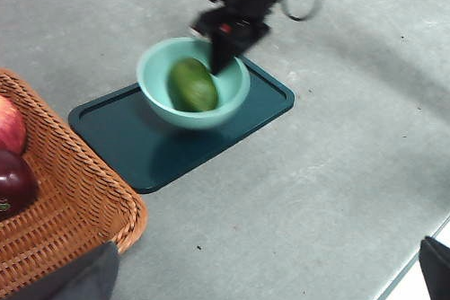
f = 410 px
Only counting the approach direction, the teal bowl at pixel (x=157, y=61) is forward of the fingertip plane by 40.6 cm.
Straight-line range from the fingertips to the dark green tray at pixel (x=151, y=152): 39.2 cm.
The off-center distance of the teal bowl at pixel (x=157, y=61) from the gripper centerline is 14.0 cm to the left.
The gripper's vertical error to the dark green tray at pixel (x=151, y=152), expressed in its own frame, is 9.9 cm down.
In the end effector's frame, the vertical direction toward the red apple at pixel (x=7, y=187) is down.
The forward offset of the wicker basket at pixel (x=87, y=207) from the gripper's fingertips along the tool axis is 25.5 cm.
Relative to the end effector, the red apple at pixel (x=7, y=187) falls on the left.
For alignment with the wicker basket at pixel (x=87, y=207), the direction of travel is left.
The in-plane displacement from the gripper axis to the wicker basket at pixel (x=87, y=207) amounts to 18.2 cm to the left and 12.2 cm down.
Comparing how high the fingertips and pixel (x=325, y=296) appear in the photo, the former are higher.
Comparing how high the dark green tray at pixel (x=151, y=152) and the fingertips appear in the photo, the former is higher.
